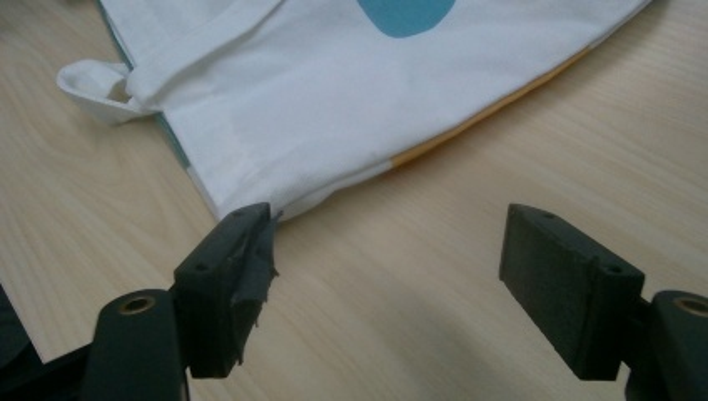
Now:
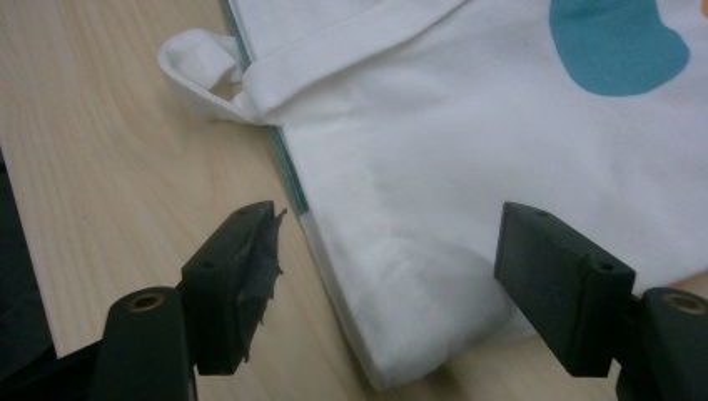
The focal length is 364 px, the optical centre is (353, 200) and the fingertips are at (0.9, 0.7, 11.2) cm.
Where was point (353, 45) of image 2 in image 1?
[206, 43]
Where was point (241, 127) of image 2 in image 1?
[139, 124]
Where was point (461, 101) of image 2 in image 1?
[298, 65]
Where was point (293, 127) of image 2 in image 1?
[171, 109]
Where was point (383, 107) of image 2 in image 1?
[239, 82]
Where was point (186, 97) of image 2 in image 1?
[88, 108]
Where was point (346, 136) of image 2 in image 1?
[213, 106]
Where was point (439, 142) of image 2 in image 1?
[284, 96]
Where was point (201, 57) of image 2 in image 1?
[93, 77]
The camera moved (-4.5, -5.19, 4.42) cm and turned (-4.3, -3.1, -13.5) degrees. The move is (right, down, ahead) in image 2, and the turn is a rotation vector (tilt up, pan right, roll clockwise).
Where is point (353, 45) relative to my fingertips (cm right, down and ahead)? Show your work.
Same point in image 1: (206, 43)
Lens distortion: small
Without the rotation = (206, 43) rotated by (4.3, 3.1, 13.5) degrees = (267, -16)
Parallax in x = 267 - 353 = -86 px
Pixels from centre = 267 - 353 = -86 px
Depth = (focal length * move right - pixels from centre * move ahead) / parallax = (364 * (-4.5) - (-86) * 4.42) / (-86) = (-1638 - (-380.12)) / (-86) = -1257.88 / (-86) = 14.6 cm
Right of the camera = (x - centre x) * depth / focal length = (353 - 353) * 14.6 / 364 = 0.0 cm
Down from the camera = (y - centre y) * depth / focal length = (45 - 200) * 14.6 / 364 = -6.2 cm
Offset = (right, down, depth) - fingertips = (0.0, -6.2, 14.6) - (0.9, 0.7, 11.2) = (-0.9, -6.9, 3.4) cm
Between the fingers? no
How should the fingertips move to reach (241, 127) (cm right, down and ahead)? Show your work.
Same point in image 1: (139, 124)
Lens distortion: small
Without the rotation = (139, 124) rotated by (4.3, 3.1, 13.5) degrees = (186, 52)
Parallax in y = 52 - 127 = -75 px
Pixels from centre = 52 - 200 = -148 px
Depth = (focal length * move down - pixels from centre * move ahead) / parallax = (364 * (-5.19) - (-148) * 4.42) / (-75) = (-1889.16 - (-654.16)) / (-75) = -1235 / (-75) = 16.5 cm
Right of the camera = (x - centre x) * depth / focal length = (241 - 353) * 16.5 / 364 = -5.1 cm
Down from the camera = (y - centre y) * depth / focal length = (127 - 200) * 16.5 / 364 = -3.3 cm
Offset = (right, down, depth) - fingertips = (-5.1, -3.3, 16.5) - (0.9, 0.7, 11.2) = (-6.0, -4.0, 5.3) cm
Between the fingers? no
